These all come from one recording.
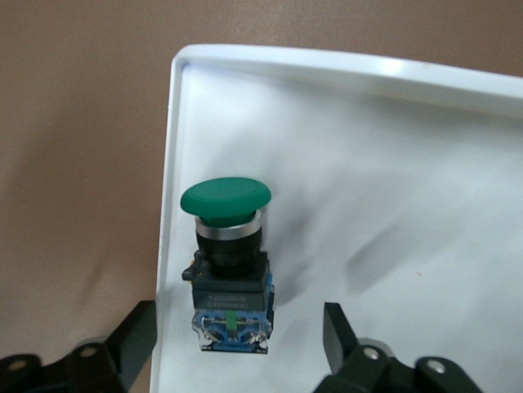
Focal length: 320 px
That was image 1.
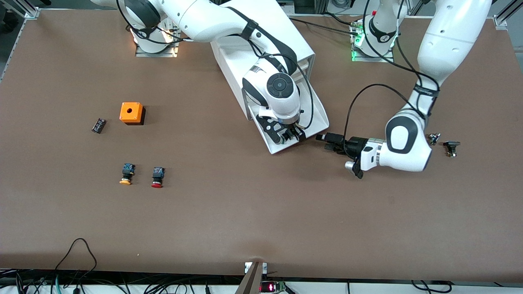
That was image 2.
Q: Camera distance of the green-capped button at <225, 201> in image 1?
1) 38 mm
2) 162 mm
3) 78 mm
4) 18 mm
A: 2
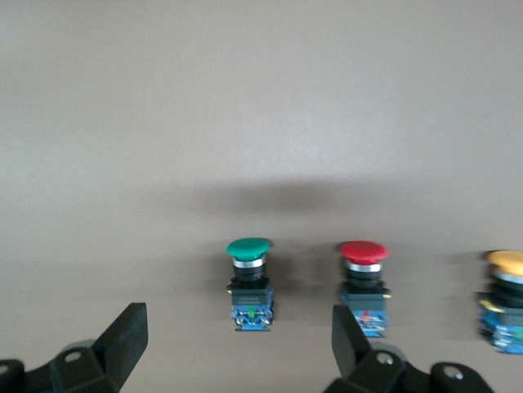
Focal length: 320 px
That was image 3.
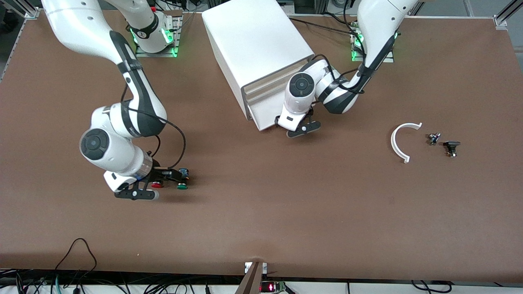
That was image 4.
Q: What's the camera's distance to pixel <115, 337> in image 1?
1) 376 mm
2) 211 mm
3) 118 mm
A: 3
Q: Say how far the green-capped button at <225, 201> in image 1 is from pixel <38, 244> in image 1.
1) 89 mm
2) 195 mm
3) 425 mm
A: 2
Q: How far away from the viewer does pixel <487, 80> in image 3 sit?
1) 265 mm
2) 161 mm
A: 1
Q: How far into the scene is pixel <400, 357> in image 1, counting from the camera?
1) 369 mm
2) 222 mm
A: 2
